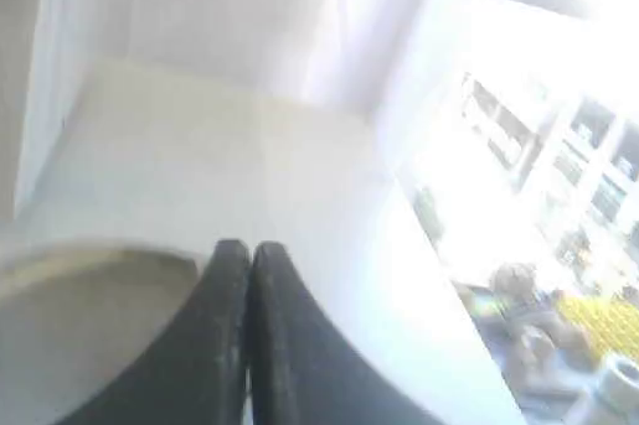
The range from the camera to the tray located at (4, 351) is 12.4 inches.
Compared with the jaws, the tray located at (4, 351) is off to the left.
In the tool frame, the up-or-down offset from the tool line to the tray located at (4, 351) is 5.7 inches down.
